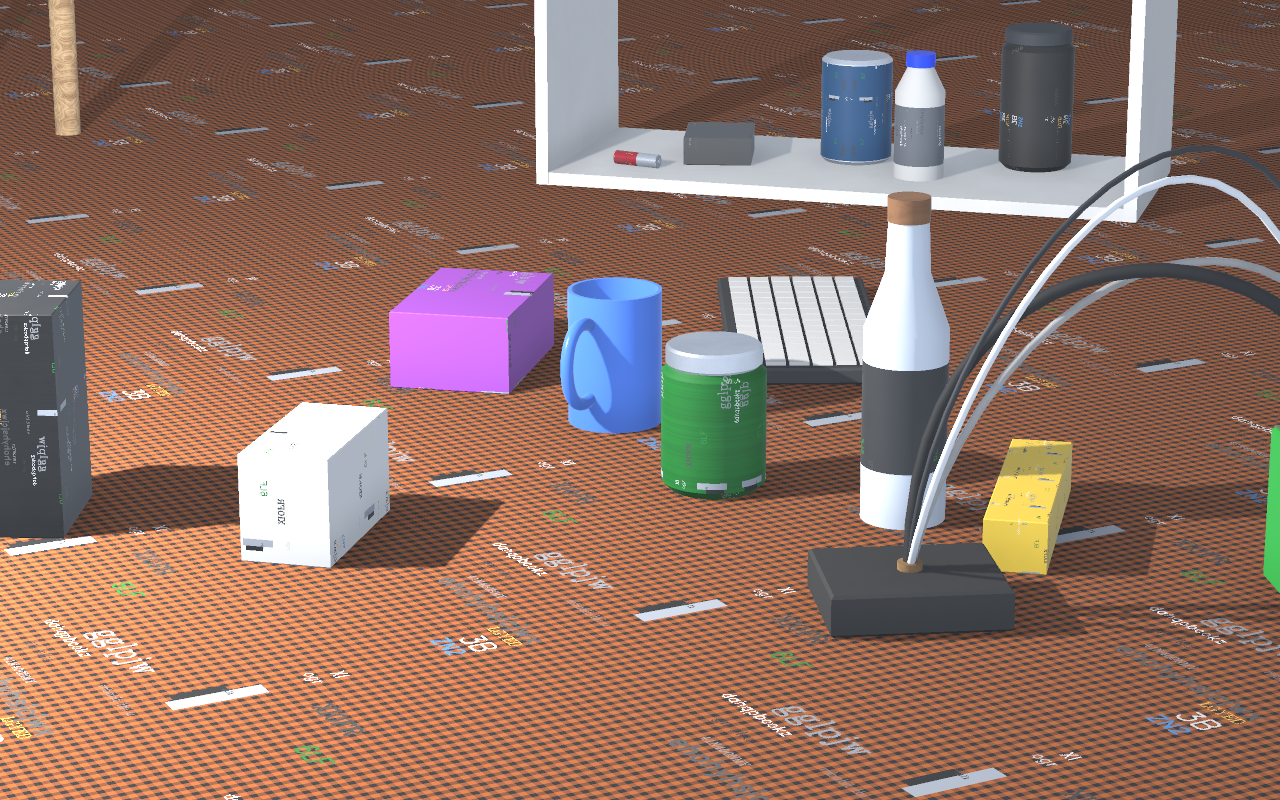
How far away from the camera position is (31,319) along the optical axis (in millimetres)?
2147

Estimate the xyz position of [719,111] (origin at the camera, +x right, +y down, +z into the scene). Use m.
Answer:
(0.092, -0.332, 3.647)

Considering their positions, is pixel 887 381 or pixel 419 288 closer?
pixel 887 381

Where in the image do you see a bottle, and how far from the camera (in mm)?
(902,367), 2173 mm

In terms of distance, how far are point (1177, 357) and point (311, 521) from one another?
0.848 meters

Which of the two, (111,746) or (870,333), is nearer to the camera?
(111,746)

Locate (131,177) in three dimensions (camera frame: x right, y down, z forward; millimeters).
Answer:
(-532, -233, 3311)

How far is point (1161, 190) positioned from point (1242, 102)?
499 millimetres

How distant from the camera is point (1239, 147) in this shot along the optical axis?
3.449 metres

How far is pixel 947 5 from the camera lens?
4.367 m

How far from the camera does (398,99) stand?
372.0cm

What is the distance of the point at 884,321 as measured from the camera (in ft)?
7.129

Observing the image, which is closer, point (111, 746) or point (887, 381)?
point (111, 746)

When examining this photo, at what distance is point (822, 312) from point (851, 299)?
4.4cm

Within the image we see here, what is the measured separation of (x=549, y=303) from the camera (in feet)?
8.678

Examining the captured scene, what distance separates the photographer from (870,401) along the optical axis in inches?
86.35

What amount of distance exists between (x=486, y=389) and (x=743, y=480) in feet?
1.105

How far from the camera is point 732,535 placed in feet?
7.200
